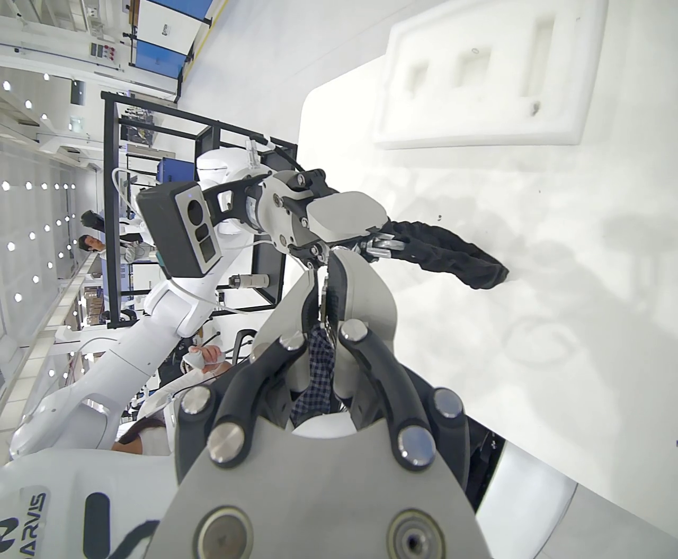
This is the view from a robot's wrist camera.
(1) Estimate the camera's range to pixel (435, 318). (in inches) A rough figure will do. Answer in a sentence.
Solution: The picture puts pixel (435, 318) at a depth of 17 inches.
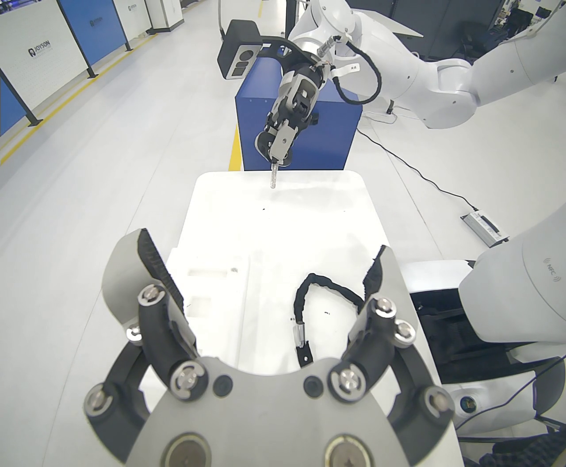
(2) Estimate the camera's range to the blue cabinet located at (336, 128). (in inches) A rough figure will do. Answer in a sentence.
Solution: The picture puts the blue cabinet located at (336, 128) at a depth of 28 inches.
